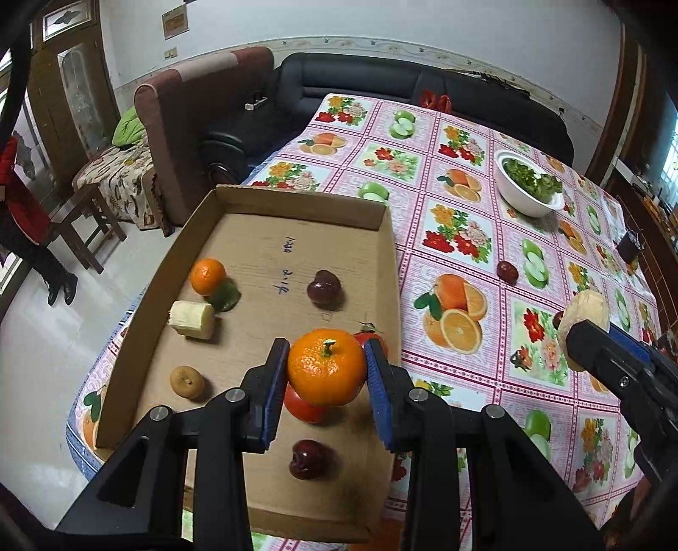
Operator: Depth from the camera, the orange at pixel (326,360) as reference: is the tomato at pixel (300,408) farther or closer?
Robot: farther
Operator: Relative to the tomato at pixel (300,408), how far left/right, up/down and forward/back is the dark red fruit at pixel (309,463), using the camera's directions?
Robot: right 0.6 cm, then down 3.3 cm, then back 2.0 cm
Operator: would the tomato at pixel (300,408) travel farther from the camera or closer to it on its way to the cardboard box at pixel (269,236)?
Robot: farther
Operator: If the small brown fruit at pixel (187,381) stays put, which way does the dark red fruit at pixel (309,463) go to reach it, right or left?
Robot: left
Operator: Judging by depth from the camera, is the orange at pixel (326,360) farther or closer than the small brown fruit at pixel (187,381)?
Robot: closer
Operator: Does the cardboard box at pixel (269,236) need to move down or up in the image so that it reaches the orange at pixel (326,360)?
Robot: down
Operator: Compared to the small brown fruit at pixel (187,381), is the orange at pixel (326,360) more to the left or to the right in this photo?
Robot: right
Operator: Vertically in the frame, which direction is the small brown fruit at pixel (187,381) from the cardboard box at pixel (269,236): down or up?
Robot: down
